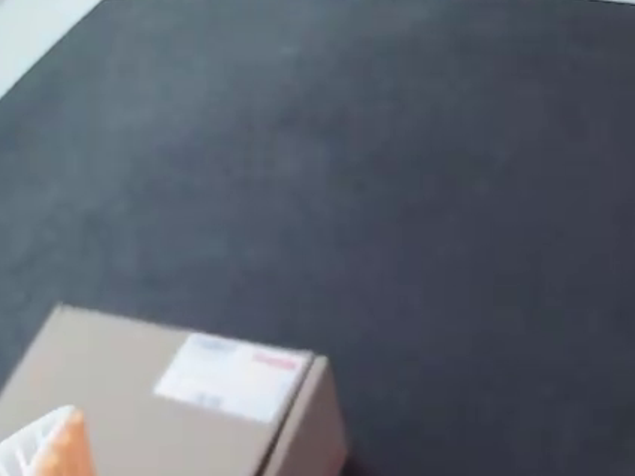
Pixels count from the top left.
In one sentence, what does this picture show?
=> A brown box with a white label sits at the lower left on a dark surface, with a white and orange piece, probably part of the gripper, in the bottom-left corner.
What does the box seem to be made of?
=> Cardboard
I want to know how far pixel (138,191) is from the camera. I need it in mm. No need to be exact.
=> 707 millimeters.
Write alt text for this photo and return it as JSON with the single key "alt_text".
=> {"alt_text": "Slightly blurry view from above of a labelled cardboard box on a dark surface, with a white and orange tip in the corner."}
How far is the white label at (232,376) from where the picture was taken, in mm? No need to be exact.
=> 407 millimeters.
